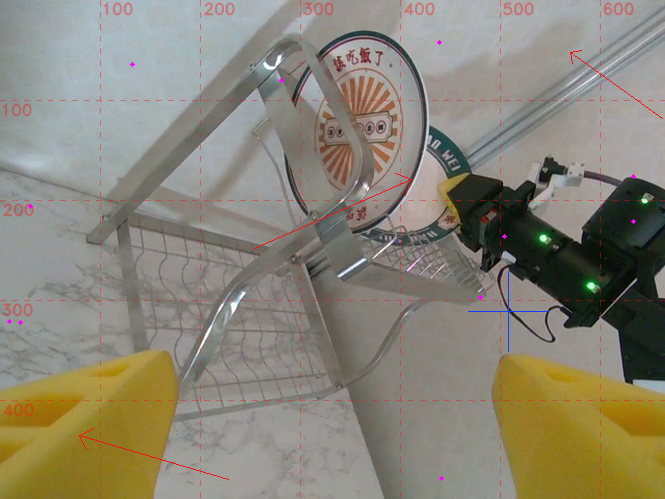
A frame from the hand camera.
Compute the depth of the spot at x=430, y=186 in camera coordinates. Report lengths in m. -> 0.468 meters
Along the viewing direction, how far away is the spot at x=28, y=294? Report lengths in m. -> 0.464 meters
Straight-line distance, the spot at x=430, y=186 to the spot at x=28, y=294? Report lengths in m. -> 0.480 meters
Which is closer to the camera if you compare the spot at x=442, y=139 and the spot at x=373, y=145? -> the spot at x=373, y=145
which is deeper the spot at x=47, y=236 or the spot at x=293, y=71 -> the spot at x=47, y=236
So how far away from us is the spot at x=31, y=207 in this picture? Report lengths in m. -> 0.524 meters
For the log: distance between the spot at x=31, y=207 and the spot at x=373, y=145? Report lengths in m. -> 0.457 meters
